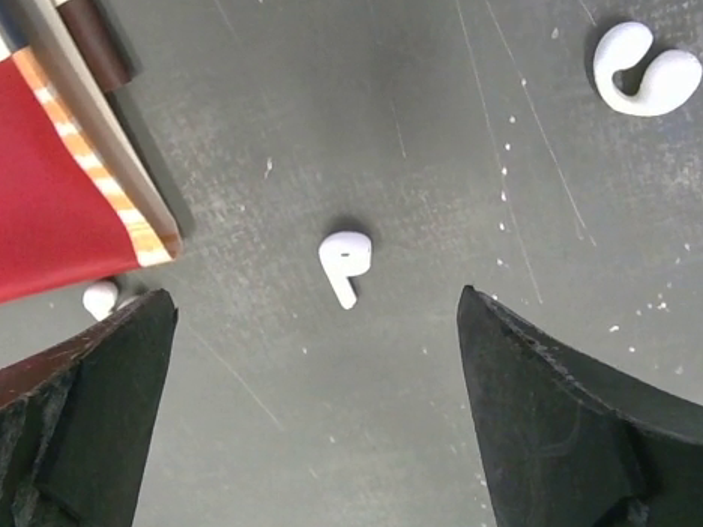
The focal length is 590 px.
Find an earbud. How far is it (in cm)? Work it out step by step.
Pixel: (672, 77)
Edge pixels: (597, 48), (684, 101)
Size in pixels = √((684 − 597)² + (101 − 48)²) = 102 px
True size ≈ 2.7 cm
Depth = focal length × true size ÷ size in pixels = 590 × 2.7 ÷ 102 = 15.6 cm
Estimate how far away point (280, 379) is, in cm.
24.3
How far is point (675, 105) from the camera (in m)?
0.160
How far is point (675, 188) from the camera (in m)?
0.182
